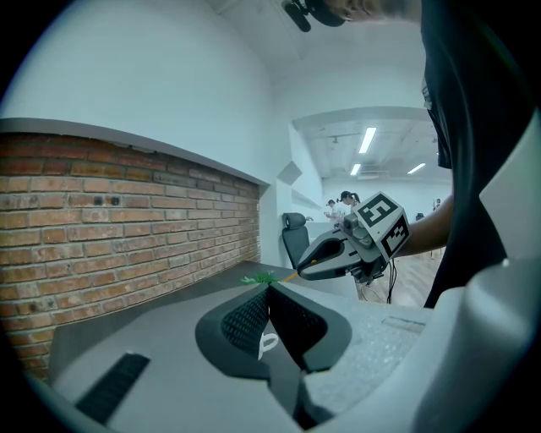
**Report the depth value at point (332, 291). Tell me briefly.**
53.0 cm from the camera.

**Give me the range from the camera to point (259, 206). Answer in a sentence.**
It's roughly 122.3 cm from the lens.

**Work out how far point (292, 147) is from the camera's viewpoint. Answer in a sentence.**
The camera is 108.5 cm from point (292, 147).

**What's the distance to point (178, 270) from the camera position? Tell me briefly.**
Close to 54.1 cm.

